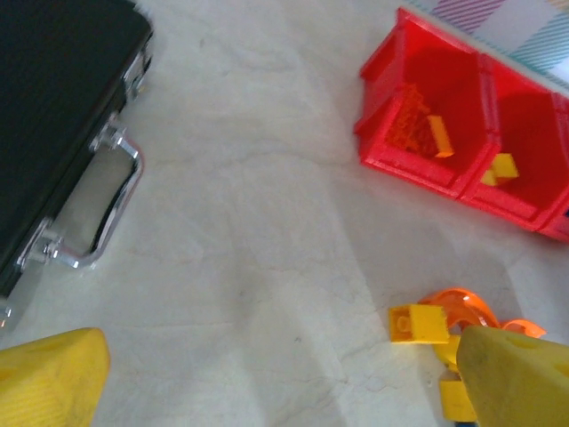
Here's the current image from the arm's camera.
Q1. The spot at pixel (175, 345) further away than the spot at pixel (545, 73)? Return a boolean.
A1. False

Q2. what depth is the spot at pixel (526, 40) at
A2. 595 mm.

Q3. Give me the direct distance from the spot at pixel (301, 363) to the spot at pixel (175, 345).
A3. 102 mm.

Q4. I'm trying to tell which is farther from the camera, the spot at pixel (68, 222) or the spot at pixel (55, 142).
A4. The spot at pixel (68, 222).

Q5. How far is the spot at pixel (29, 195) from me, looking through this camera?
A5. 203 mm.

